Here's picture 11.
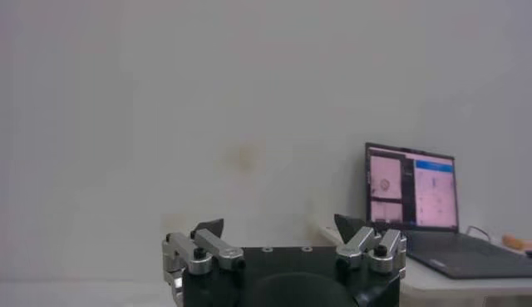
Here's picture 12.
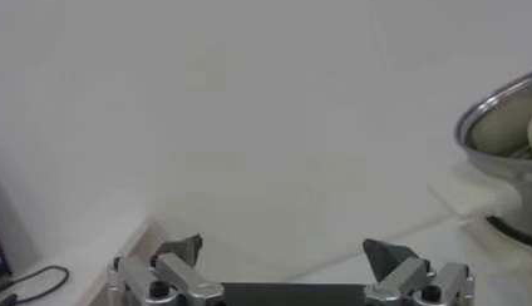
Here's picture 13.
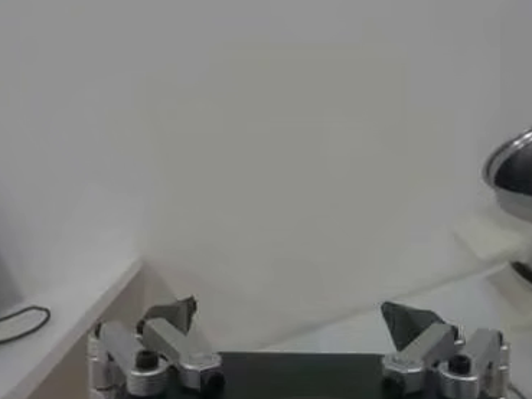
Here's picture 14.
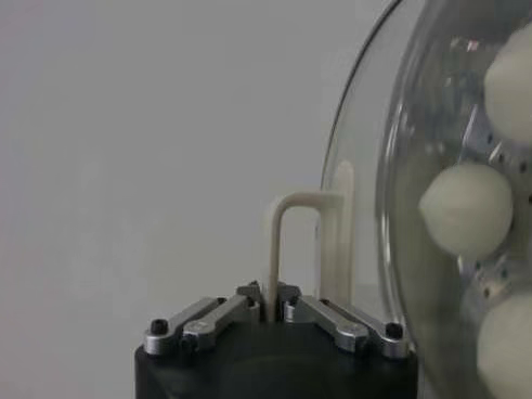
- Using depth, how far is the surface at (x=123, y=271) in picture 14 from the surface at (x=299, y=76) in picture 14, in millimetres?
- Around 380 mm.
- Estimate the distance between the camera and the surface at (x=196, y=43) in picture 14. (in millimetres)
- Around 512 mm.
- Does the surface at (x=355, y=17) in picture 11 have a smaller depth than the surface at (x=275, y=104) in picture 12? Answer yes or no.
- No.
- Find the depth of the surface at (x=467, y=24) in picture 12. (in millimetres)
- Around 624 mm.
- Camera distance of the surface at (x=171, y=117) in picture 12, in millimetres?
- Around 697 mm.
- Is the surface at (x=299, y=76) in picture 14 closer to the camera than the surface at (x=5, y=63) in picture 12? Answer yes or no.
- Yes.
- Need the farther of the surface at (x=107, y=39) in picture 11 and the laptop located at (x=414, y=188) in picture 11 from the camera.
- The laptop located at (x=414, y=188) in picture 11.
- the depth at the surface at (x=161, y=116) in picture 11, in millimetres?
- Around 663 mm.
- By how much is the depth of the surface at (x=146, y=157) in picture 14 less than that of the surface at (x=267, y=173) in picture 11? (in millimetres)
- 229 mm.
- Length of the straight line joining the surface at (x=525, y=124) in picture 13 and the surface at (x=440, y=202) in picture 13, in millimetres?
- Around 153 mm.
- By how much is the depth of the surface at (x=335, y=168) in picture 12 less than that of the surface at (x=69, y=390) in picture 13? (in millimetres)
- 123 mm.
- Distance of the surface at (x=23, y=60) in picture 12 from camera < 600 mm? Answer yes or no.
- No.
